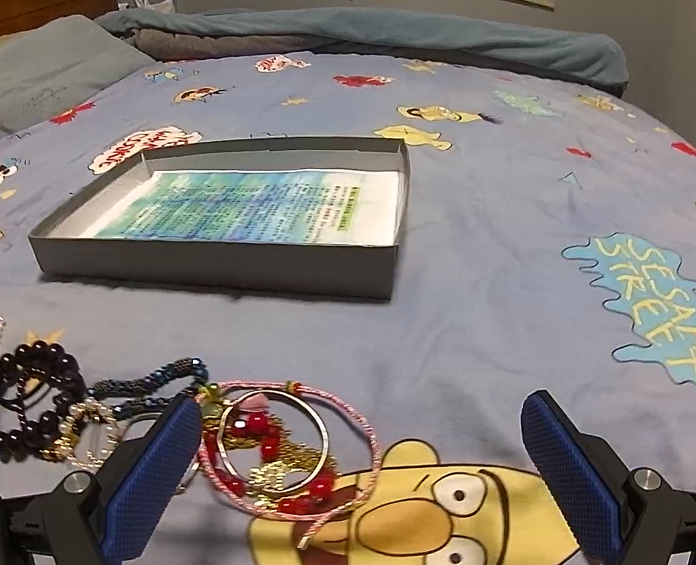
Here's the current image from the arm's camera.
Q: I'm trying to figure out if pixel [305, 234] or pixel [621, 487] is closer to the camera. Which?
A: pixel [621, 487]
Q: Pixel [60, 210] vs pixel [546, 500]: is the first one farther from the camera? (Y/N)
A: Y
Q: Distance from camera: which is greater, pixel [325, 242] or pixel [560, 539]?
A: pixel [325, 242]
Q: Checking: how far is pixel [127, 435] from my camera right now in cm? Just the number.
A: 16.3
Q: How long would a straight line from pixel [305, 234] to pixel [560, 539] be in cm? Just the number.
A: 24.9
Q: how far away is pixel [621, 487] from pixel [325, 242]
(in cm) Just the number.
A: 24.3
